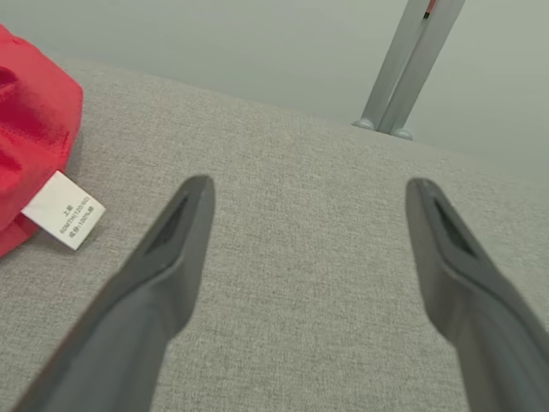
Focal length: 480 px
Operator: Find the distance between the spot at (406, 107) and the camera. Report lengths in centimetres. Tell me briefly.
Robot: About 75.2 cm from the camera.
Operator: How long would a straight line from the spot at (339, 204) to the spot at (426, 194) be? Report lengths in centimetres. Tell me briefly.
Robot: Around 23.3 cm, point to point.
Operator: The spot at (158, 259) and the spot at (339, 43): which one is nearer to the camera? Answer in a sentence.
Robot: The spot at (158, 259) sits closer.
